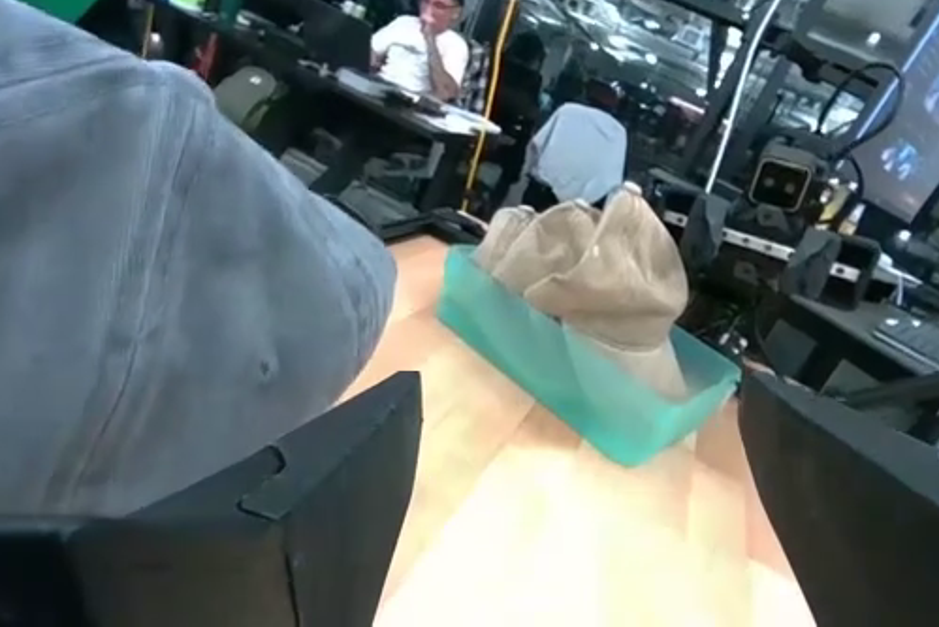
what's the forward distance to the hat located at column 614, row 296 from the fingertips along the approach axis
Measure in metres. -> 0.343 metres
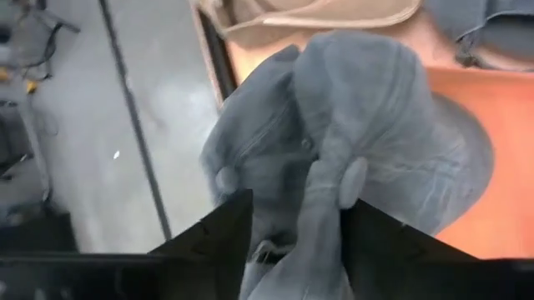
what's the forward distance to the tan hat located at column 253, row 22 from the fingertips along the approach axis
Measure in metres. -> 0.204 metres
